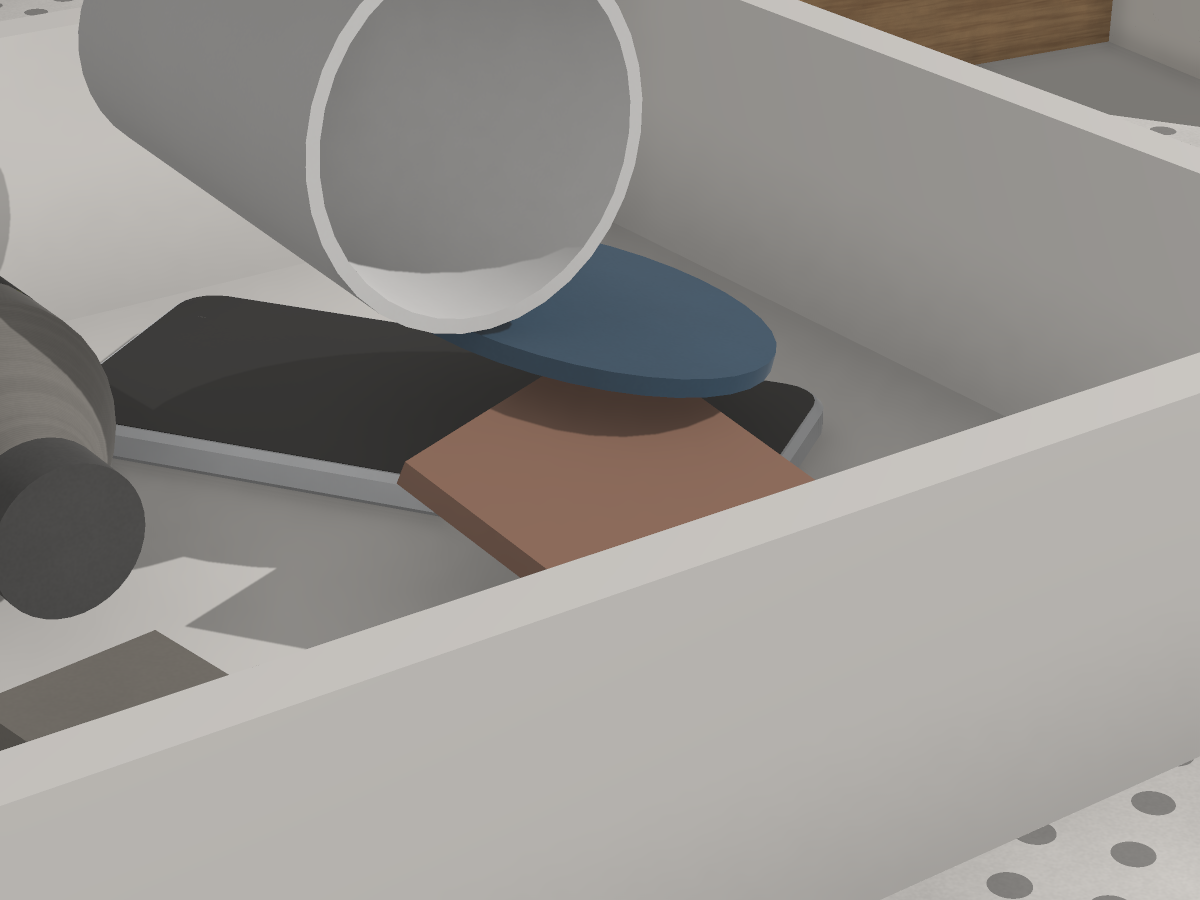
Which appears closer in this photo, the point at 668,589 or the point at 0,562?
the point at 668,589

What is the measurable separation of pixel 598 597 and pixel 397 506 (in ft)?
0.609

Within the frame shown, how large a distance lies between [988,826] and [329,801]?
13.9 cm

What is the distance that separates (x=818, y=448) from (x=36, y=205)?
0.192 m

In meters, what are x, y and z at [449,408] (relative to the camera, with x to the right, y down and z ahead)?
(-0.033, -0.009, 0.598)

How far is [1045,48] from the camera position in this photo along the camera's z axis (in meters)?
3.674

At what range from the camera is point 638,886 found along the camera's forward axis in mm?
416

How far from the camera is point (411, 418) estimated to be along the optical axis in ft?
1.946

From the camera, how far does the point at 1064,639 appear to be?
45.9cm

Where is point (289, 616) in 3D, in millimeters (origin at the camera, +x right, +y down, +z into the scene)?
(-60, 32, 530)

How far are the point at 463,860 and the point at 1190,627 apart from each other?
0.153 m

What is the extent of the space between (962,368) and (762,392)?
50 millimetres

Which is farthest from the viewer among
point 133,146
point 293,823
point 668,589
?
point 133,146

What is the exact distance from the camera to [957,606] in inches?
17.26

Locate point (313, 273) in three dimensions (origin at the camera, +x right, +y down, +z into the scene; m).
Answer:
(-0.072, -0.044, 0.688)

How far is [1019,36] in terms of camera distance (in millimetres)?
3643

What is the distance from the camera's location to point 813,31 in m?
0.639

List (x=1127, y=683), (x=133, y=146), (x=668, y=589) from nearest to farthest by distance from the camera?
(x=668, y=589) → (x=1127, y=683) → (x=133, y=146)

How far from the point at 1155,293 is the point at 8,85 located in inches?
10.27

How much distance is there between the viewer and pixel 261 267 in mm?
687

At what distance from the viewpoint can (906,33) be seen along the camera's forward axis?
3545 mm

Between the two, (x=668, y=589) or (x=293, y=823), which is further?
(x=668, y=589)

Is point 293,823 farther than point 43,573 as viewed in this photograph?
No
